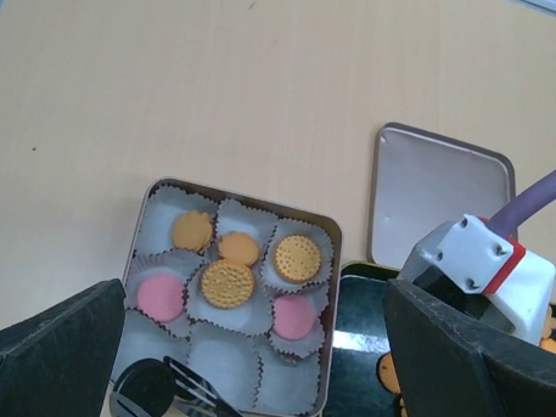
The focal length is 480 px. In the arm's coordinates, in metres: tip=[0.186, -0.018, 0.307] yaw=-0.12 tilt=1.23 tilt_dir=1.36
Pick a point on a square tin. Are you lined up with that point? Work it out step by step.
Square tin: pixel (335, 303)
Going straight down, the gripper lands at: (185, 357)
Gap right in the image ~ 0.130 m
Gap up in the image ~ 0.048 m
Image right, in the arm's axes = (cos(yaw), sin(yaw)) = (cos(-0.12), sin(-0.12)) = (0.993, -0.120)
Image up, in the arm's axes = (-sin(yaw), cos(yaw)) = (0.120, 0.993)
Move = gap right * image right + gap up * image up = 0.130 * (0.993, -0.120) + 0.048 * (0.120, 0.993) = (0.135, 0.032) m
New position = tip + move = (0.186, -0.018) + (0.135, 0.032) = (0.321, 0.014) m
Distance to move = sqrt(0.135**2 + 0.032**2) = 0.139 m
Lined up (within 0.02 m)? 0.139 >= 0.02, so no
